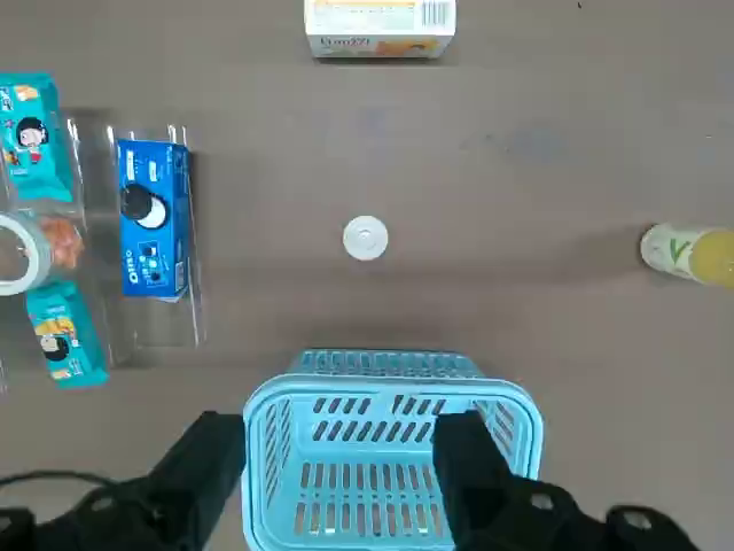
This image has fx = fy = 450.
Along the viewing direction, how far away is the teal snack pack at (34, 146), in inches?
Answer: 17.2
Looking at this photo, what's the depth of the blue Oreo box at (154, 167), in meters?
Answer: 0.485
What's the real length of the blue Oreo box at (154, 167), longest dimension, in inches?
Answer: 6.9
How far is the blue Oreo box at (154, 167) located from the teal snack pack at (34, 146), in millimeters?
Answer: 107
